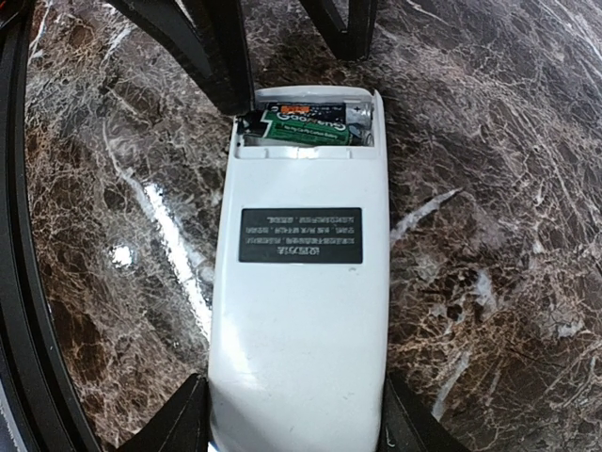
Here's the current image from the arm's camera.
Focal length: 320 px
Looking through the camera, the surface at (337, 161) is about 0.10 meters away.
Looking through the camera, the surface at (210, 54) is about 0.08 meters away.
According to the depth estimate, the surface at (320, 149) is 0.10 meters from the camera.
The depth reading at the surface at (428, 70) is 0.13 meters.
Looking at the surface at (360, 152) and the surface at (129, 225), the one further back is the surface at (129, 225).
